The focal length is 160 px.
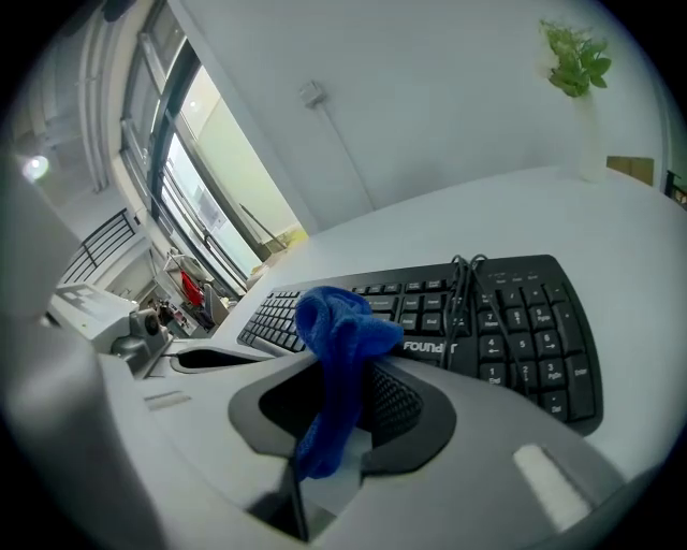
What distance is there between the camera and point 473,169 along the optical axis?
0.422 m

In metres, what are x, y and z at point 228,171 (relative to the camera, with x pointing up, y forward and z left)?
(0.887, 1.114, 1.047)

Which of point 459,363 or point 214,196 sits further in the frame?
point 214,196

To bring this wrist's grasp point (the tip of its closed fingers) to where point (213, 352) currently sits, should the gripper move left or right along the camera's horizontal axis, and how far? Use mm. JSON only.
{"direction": "left", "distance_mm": 113}

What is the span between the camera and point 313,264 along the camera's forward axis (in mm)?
414

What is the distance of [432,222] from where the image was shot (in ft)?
0.948

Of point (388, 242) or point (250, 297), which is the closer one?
point (388, 242)

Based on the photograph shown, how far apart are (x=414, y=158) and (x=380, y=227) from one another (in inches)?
13.27

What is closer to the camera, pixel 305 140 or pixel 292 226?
pixel 305 140

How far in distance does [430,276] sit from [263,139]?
0.856 m

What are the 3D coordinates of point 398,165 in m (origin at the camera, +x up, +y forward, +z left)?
(0.384, 0.516, -0.192)

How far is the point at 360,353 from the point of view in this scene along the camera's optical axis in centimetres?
9.2

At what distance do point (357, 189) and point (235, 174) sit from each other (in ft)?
4.013

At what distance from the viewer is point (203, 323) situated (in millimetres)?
2517

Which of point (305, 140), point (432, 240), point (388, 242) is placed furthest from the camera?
point (305, 140)

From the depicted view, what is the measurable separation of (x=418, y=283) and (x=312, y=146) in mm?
688

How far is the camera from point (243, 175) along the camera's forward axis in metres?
1.108

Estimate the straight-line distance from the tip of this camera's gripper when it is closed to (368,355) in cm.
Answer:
2.4

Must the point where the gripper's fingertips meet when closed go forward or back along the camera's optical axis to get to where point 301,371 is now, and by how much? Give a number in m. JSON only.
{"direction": "back", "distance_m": 0.034}

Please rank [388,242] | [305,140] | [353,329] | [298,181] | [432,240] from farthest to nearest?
[298,181] > [305,140] > [388,242] > [432,240] > [353,329]

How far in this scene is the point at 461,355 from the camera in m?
0.097

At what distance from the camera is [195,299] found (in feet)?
6.957

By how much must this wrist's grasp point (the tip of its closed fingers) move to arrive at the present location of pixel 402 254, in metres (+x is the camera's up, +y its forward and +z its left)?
(0.082, 0.155, -0.100)

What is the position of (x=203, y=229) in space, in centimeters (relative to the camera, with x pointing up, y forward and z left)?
(55.7, 170.9, 189.8)

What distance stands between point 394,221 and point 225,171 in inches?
63.11

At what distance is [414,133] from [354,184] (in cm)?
29.4

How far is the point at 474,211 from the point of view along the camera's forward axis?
0.806 ft
